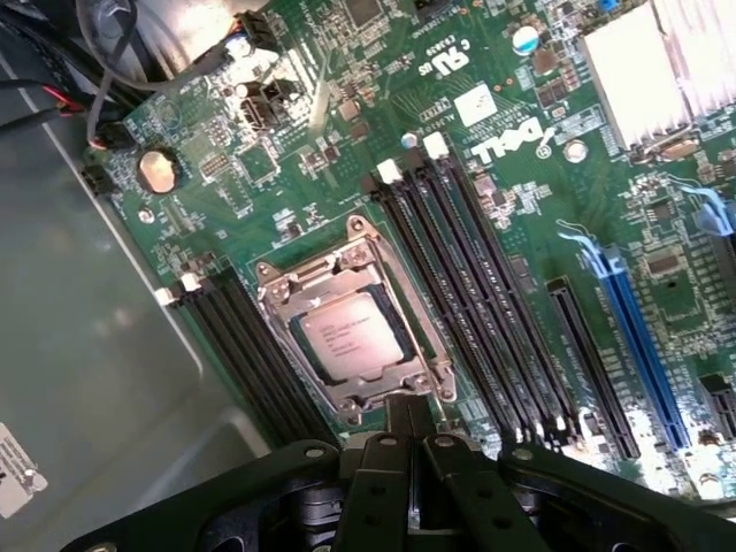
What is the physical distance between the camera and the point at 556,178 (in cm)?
17.5

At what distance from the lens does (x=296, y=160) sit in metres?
0.201

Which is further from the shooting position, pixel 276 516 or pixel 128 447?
pixel 128 447

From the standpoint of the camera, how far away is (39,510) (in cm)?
16.5

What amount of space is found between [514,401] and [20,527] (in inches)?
7.90

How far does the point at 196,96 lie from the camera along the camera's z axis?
20.3 centimetres

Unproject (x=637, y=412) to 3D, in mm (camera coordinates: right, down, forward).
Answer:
(121, 59, 200)

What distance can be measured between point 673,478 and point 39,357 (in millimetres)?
284

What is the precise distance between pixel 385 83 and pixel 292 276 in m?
0.095

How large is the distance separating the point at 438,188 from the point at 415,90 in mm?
39

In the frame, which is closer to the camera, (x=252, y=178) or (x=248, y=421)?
(x=252, y=178)

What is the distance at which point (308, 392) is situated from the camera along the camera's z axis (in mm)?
250

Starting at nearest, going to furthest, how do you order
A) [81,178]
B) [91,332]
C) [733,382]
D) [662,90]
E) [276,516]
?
[276,516]
[662,90]
[733,382]
[91,332]
[81,178]

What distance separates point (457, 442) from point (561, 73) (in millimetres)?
134

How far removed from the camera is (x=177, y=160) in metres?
0.217

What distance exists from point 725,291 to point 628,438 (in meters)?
0.073

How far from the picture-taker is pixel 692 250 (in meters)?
0.171

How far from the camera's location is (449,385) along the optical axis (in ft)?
0.719

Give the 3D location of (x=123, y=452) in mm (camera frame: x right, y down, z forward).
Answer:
(-108, 76, 199)

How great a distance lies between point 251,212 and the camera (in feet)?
0.712

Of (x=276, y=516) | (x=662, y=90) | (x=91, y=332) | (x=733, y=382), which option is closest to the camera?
(x=276, y=516)

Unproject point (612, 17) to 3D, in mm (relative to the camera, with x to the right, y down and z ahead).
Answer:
(82, -89, 150)

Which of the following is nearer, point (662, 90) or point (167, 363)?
point (662, 90)
